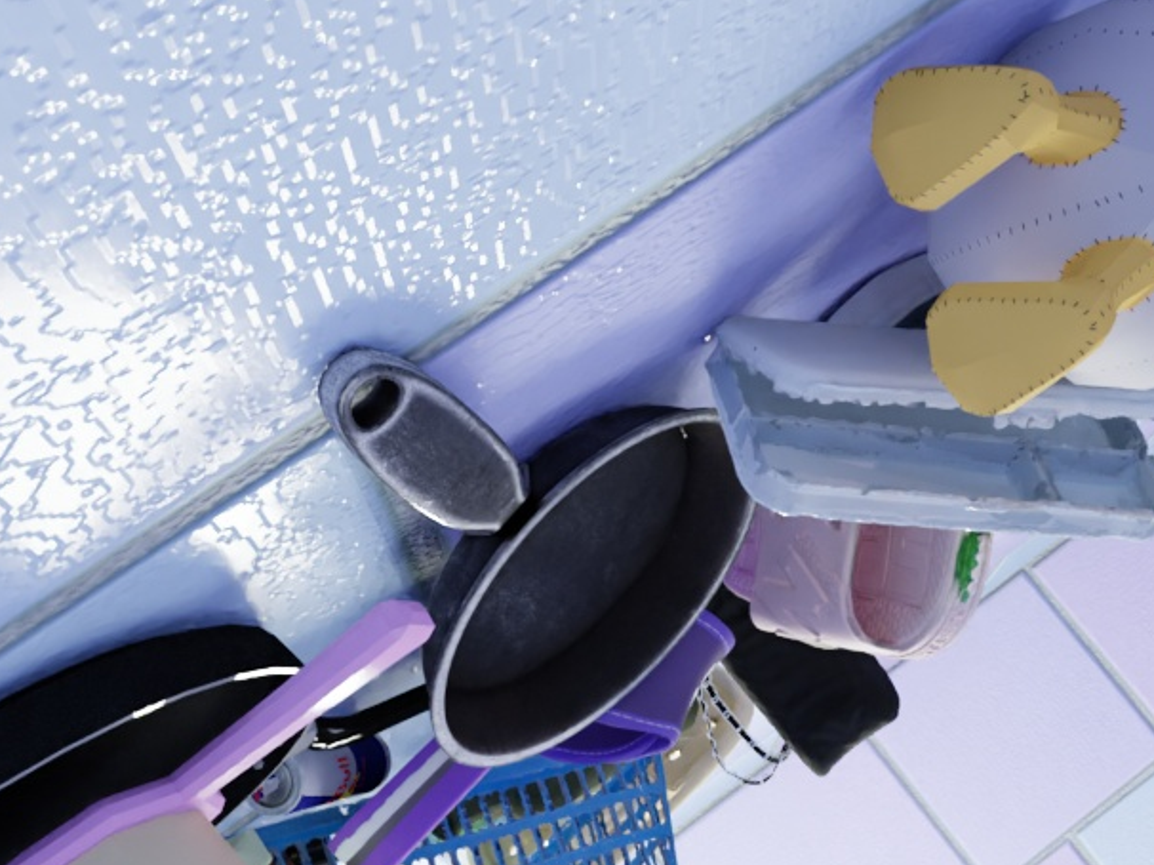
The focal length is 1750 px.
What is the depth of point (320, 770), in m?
0.813
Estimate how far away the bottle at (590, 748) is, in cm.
111.0
